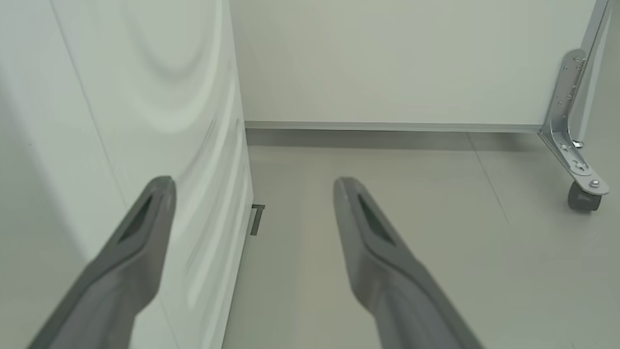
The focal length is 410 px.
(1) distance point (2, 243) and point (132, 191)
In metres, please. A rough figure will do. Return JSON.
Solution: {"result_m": 0.09}
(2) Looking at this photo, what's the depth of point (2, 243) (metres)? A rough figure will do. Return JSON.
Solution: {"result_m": 0.21}
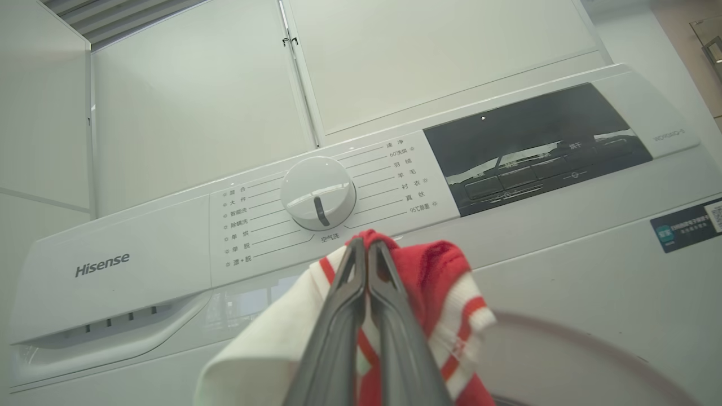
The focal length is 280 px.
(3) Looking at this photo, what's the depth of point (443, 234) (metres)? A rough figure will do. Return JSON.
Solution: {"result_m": 0.19}
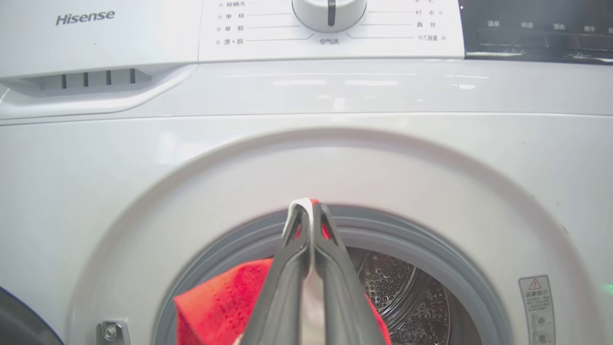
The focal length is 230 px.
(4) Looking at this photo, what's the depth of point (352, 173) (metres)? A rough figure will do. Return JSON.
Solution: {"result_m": 0.16}
